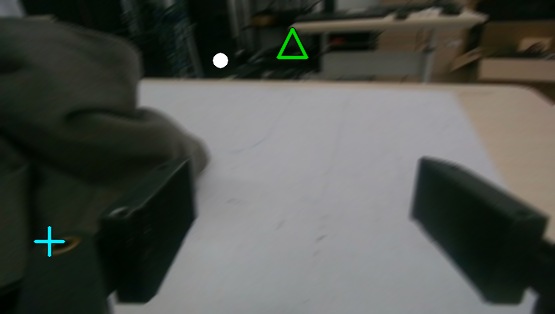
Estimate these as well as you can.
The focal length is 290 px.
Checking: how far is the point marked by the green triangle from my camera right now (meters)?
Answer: 3.089 metres.
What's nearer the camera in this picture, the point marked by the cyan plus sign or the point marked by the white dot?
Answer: It's the point marked by the cyan plus sign.
